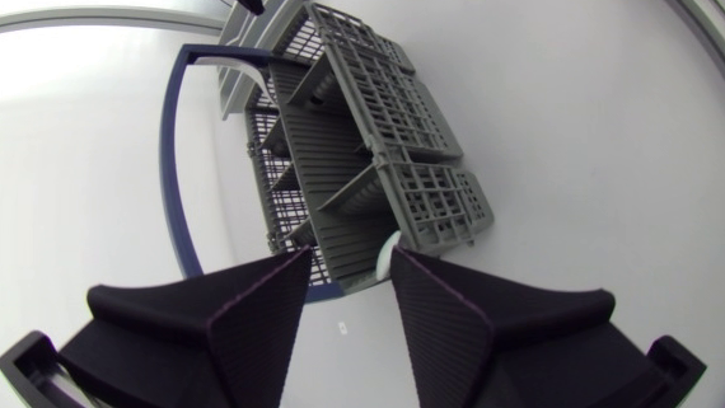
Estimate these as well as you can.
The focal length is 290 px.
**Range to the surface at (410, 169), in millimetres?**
~163 mm

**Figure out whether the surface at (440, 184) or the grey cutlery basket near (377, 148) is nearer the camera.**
the grey cutlery basket near (377, 148)

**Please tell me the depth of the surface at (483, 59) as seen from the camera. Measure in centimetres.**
~20.9 cm

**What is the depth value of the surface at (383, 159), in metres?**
~0.147 m

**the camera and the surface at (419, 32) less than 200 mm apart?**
no

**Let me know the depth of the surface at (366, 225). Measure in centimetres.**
~22.1 cm

